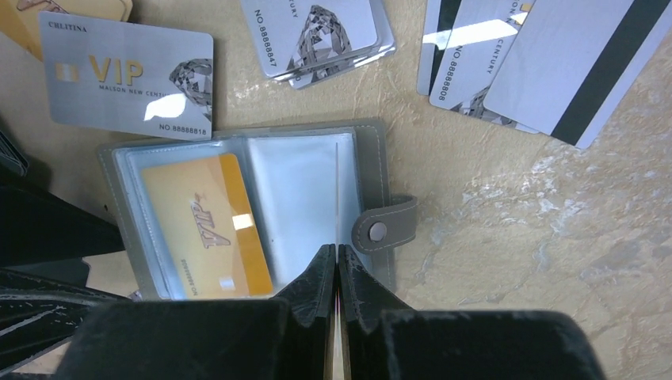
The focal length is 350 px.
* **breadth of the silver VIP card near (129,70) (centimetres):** 5.7
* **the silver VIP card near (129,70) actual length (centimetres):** 9.0
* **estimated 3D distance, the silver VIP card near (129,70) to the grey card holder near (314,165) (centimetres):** 10.7
